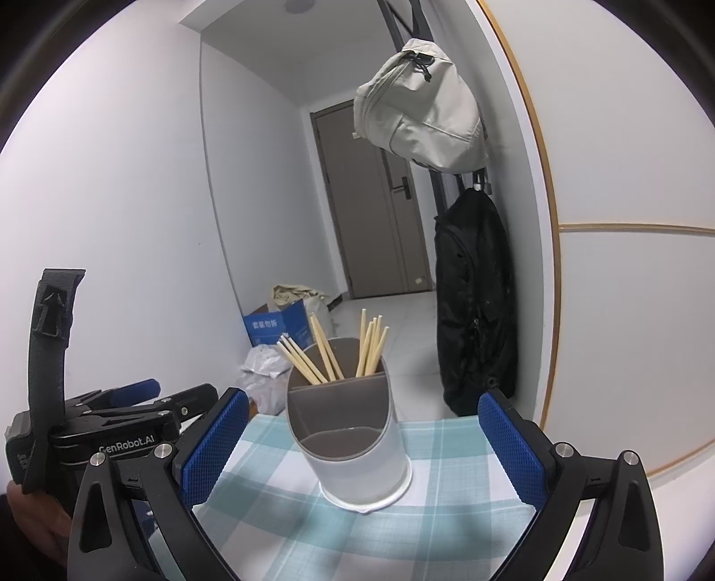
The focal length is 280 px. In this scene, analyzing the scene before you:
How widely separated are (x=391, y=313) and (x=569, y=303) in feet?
6.290

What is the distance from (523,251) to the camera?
0.350m

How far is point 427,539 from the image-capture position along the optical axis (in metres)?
0.201

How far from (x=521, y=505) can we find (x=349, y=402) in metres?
0.226

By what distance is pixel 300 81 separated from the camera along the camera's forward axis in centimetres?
211.1

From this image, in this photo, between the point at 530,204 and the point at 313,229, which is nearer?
the point at 530,204

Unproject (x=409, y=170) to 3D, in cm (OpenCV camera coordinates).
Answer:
(39.2, -124.8, 223.0)

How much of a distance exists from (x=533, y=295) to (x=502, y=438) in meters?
0.313

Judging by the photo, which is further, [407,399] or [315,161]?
[315,161]

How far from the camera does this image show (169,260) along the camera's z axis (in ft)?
3.343

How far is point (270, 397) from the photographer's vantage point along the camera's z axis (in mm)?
1124

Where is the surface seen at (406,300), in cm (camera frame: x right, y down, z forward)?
(36.7, -8.9, 242.1)

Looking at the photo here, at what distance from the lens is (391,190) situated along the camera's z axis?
2344mm

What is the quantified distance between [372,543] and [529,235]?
1.336 ft

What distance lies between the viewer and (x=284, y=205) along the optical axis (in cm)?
197.3

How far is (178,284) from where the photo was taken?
1067mm

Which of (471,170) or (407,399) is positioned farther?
(407,399)

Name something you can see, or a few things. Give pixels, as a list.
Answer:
- holder (352,428)
